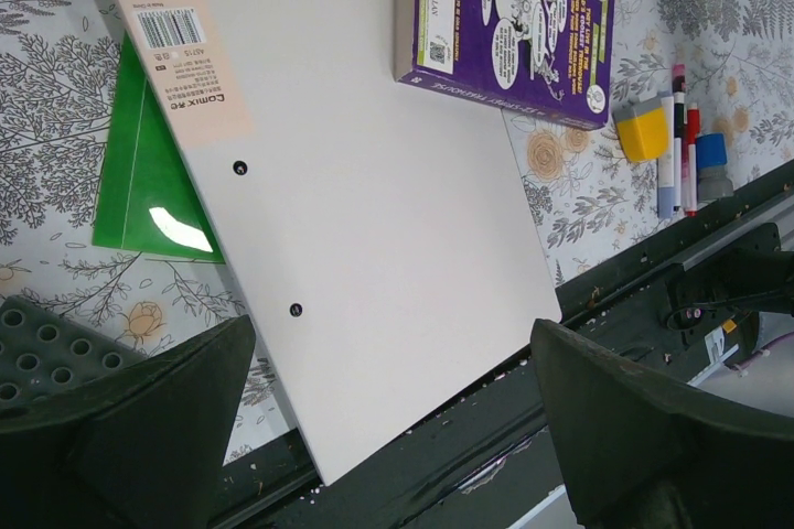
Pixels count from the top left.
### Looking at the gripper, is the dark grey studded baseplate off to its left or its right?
Left

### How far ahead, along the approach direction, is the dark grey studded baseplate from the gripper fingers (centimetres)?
3.4cm

